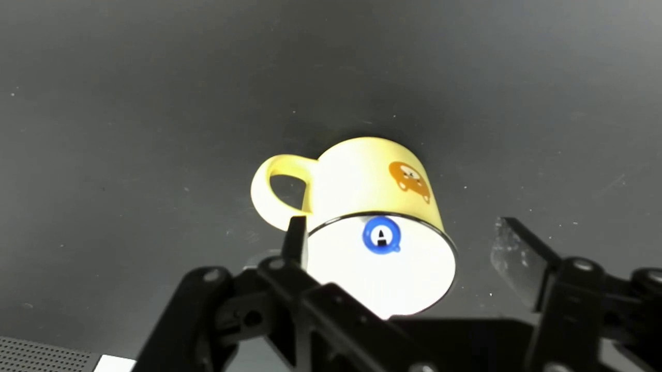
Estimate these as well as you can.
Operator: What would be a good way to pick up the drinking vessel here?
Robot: Grip it by its handle
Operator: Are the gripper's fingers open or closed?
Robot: Open, spread apart
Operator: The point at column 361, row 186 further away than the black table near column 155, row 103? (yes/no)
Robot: no
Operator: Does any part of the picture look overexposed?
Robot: Yes, the white area at the front of the mug looks very bright and washed out.
